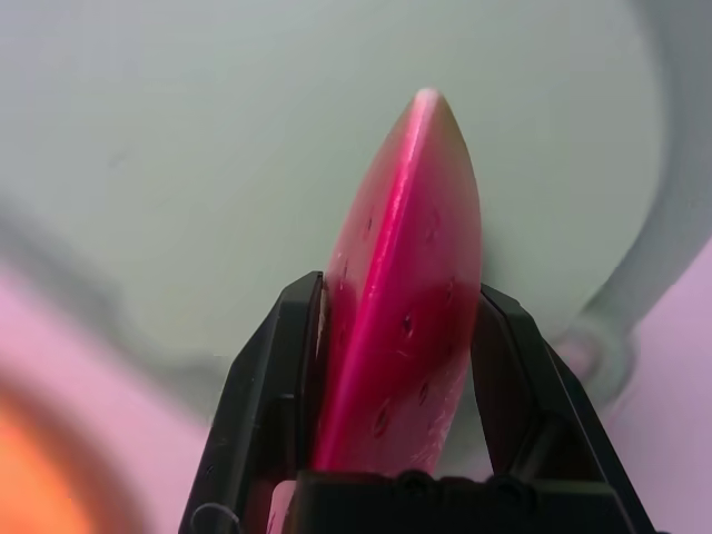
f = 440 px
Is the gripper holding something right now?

Yes, its black jaws are closed around an object.

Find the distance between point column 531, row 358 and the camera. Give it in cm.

9.2 centimetres

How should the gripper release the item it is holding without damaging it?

Lower it gently, then open the jaws slowly.

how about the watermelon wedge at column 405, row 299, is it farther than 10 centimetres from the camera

No

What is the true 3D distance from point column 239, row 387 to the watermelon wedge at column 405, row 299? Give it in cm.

3.6 centimetres

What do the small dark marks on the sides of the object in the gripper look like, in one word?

Seeds

